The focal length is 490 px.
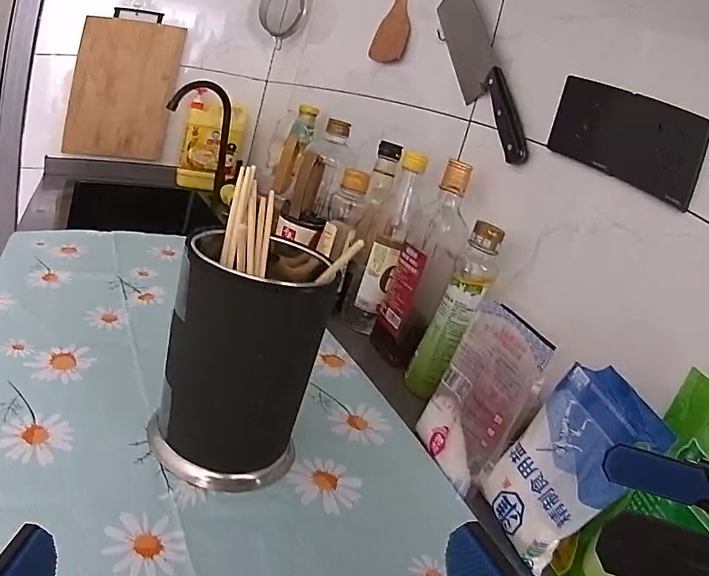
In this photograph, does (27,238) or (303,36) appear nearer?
(27,238)

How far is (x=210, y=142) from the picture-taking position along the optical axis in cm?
115.7

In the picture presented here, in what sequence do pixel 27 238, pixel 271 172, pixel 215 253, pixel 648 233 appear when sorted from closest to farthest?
pixel 215 253, pixel 648 233, pixel 27 238, pixel 271 172

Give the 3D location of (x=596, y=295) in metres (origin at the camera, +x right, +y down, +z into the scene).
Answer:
(0.236, -0.004, 0.437)

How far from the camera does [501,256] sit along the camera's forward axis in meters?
0.547

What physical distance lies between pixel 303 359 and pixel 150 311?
0.293 meters

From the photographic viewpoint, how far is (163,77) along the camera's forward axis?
108.4 cm

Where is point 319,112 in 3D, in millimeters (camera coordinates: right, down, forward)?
(-53, -339, 898)

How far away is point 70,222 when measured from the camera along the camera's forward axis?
2.582 ft

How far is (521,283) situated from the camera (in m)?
0.520

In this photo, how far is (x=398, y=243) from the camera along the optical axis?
61.8 centimetres

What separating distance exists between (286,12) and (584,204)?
0.895m

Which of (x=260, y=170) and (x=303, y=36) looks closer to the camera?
(x=303, y=36)

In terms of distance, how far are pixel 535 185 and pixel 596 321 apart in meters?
0.161

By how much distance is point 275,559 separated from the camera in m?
0.281

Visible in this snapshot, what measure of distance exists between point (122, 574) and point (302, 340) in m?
0.186

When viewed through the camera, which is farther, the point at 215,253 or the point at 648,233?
the point at 648,233

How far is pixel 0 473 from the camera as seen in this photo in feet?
0.837

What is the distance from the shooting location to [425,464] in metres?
0.430

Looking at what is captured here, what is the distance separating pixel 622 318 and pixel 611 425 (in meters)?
0.109

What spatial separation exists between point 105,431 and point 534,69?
577mm

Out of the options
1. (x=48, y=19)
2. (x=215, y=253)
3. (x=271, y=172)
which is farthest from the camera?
(x=48, y=19)

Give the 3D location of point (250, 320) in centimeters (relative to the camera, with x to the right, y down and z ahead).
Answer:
(-6.2, 1.9, 28.8)
